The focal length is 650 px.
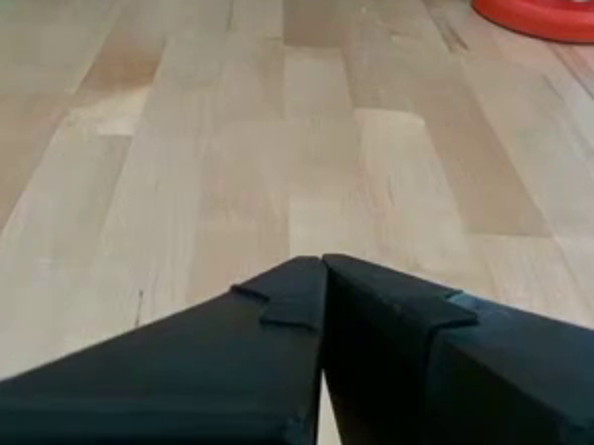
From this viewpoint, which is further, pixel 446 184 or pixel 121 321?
pixel 446 184

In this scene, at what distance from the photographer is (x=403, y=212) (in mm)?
393

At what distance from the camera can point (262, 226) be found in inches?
14.74

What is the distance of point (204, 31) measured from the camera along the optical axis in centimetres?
58.2

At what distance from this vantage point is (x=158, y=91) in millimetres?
485

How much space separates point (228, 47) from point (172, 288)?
294mm

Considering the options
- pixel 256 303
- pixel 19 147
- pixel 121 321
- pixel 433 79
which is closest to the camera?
pixel 256 303

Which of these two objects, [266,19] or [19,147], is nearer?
[19,147]

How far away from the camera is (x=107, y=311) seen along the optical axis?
31.5cm

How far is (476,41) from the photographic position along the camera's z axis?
0.613 meters

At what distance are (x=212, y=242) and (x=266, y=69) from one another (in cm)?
21.7

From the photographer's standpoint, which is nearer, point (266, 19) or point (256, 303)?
point (256, 303)

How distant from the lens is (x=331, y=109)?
1.584ft

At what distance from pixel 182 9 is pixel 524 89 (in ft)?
1.067

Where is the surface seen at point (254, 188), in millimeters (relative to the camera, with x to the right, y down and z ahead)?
(-26, -22, 401)

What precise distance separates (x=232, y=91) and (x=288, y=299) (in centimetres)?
43.3

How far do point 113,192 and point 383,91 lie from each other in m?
0.235

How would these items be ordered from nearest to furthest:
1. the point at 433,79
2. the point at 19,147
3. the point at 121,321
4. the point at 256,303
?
the point at 256,303 → the point at 121,321 → the point at 19,147 → the point at 433,79

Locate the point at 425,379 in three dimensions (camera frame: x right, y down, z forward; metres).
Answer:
(0.013, 0.016, 0.069)

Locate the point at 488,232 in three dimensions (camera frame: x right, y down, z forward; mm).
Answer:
(111, 5, 386)

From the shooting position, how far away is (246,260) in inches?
13.75

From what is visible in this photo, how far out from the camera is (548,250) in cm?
37.9
